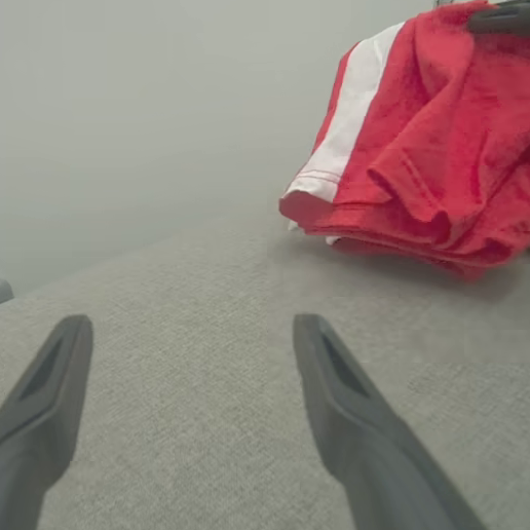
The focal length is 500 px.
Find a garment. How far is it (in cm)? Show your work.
Pixel: (463, 116)
Opposite edges: (401, 252), (495, 35)
Span in the image = sqrt((495 - 401)**2 + (252 - 35)**2) = 236 px
Actual span ~ 12.7 cm
Depth = focal length * actual span / span in the image = 500 * 12.7 / 236 = 26.9 cm
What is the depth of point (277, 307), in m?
0.274
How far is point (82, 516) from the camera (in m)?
0.169
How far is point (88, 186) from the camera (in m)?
0.668
